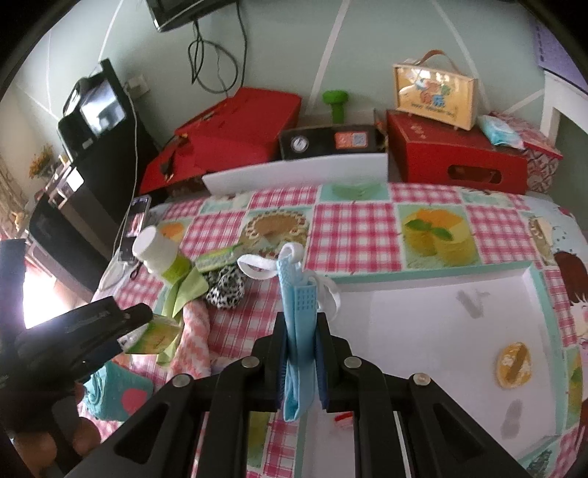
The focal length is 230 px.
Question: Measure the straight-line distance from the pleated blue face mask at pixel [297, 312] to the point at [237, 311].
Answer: about 20.5 cm

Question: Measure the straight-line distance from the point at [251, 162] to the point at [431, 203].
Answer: about 35.7 cm

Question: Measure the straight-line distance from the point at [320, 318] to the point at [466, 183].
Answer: about 47.6 cm

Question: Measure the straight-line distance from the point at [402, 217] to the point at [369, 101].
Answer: about 46.2 cm

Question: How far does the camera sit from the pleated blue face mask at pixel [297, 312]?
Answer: about 9.7 cm

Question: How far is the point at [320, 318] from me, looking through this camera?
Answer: about 10.9 cm

